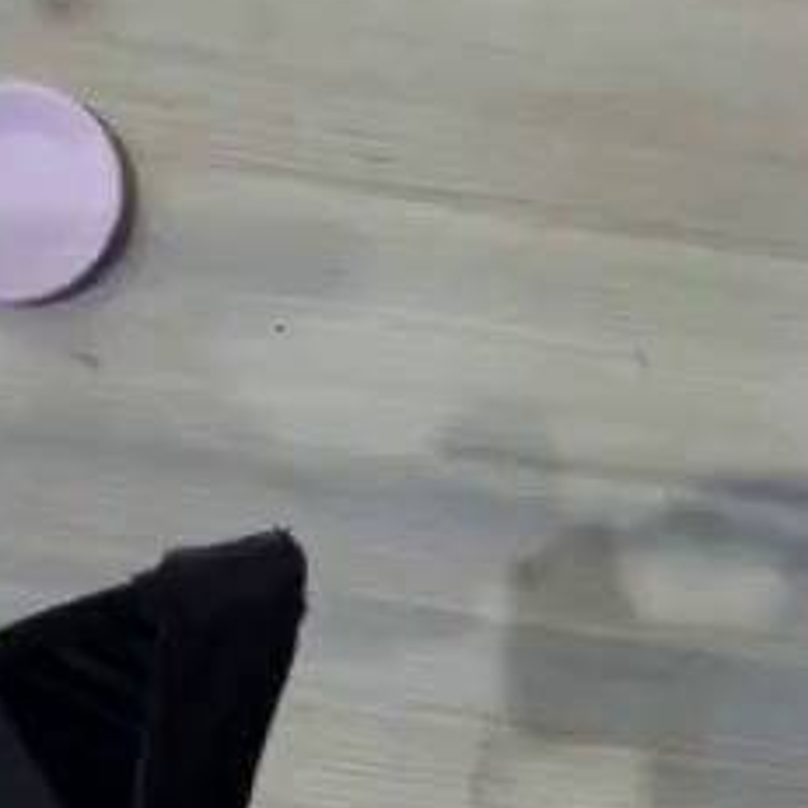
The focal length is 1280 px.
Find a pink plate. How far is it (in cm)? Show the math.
Position in the image: (19, 194)
Edges: (15, 82), (15, 302)
Size in pixels = 302 - 82 = 220 px
Actual size ~ 8.0 cm
Depth = focal length * actual size / size in pixels = 1280 * 8.0 / 220 = 46.5 cm
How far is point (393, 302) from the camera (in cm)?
46.7
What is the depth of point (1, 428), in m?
0.470
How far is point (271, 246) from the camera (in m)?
0.468
